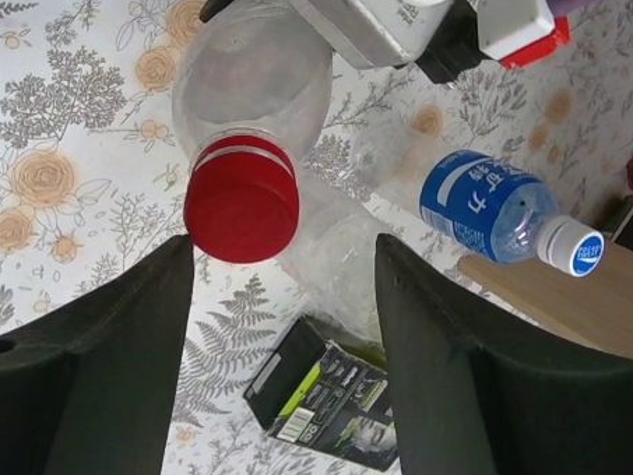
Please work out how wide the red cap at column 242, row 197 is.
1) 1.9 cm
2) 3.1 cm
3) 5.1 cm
2
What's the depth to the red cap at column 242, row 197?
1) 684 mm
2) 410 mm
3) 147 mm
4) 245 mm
3
